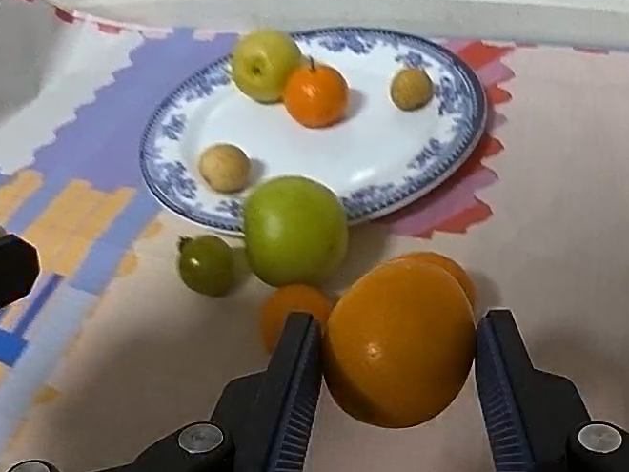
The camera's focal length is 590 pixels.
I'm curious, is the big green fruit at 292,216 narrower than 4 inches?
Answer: yes
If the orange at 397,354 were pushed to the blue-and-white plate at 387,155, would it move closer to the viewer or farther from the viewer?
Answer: farther
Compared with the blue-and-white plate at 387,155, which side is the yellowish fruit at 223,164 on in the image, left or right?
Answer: left
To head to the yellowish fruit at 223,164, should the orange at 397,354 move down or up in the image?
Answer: up
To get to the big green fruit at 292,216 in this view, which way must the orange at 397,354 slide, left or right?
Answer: left
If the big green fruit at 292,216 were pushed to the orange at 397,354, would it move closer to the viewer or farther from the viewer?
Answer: closer
